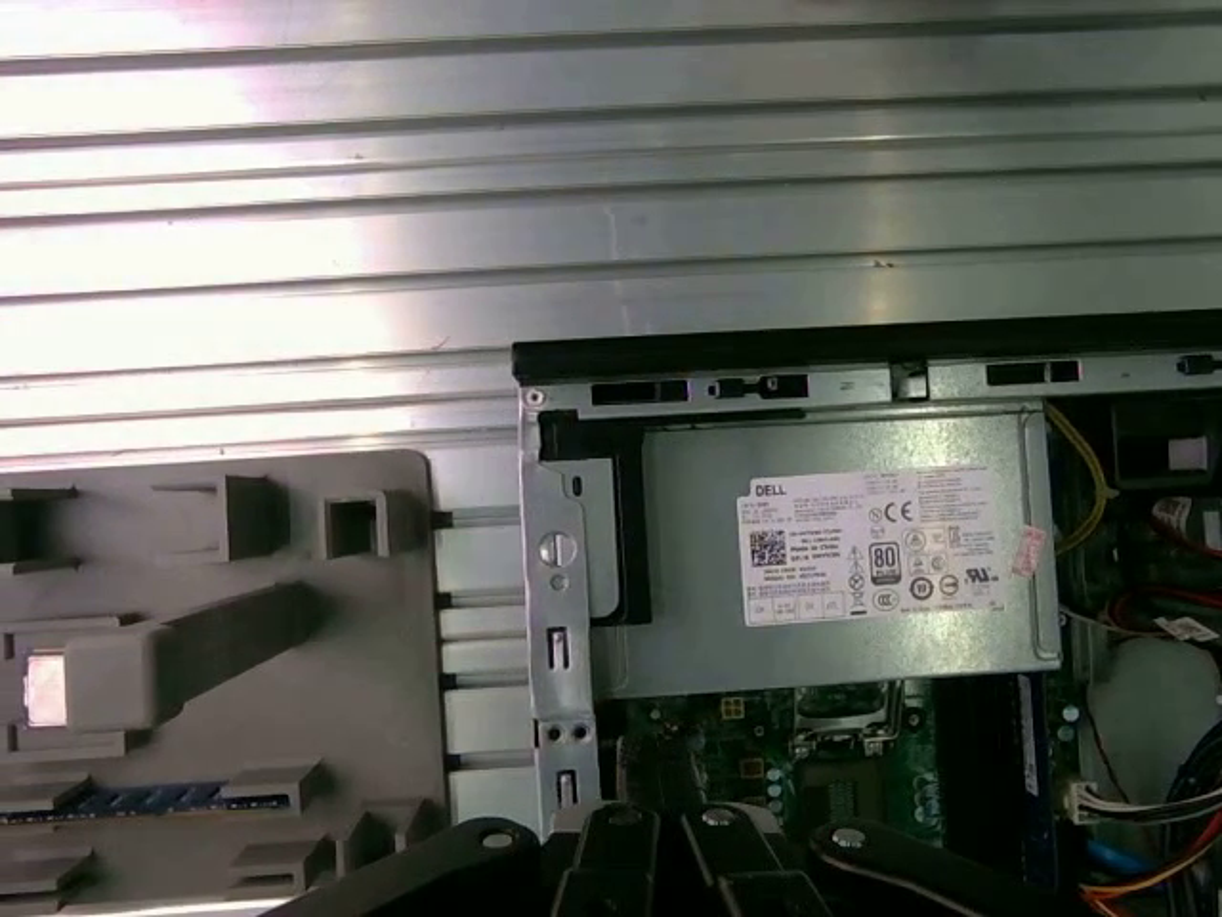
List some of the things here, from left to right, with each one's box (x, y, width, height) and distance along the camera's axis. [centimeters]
blue RAM module: [0, 781, 290, 44]; 34.5 cm
green circuit board: [624, 682, 317, 162]; 35.5 cm
green circuit board: [1044, 640, 48, 145]; 35.3 cm

